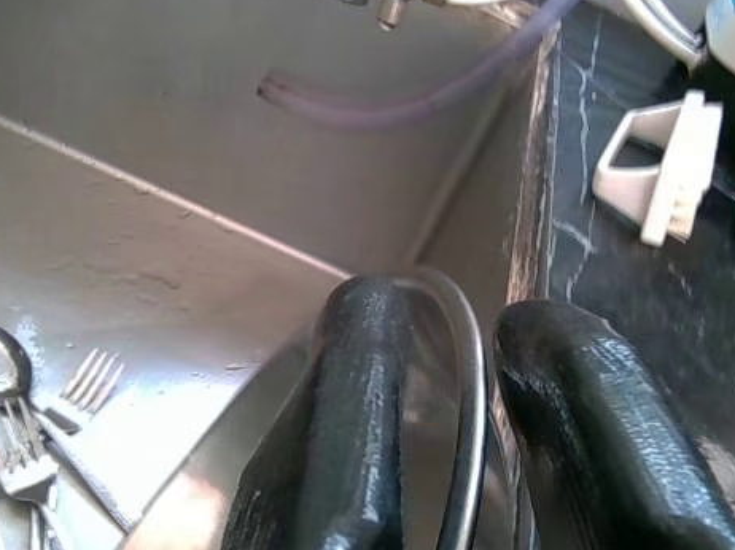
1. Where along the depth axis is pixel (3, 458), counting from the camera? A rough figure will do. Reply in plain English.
Pixel (3, 458) sits about 13 inches away.
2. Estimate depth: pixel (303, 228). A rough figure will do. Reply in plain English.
Pixel (303, 228) sits about 18 inches away.
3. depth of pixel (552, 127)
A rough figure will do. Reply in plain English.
About 10 inches from the camera.
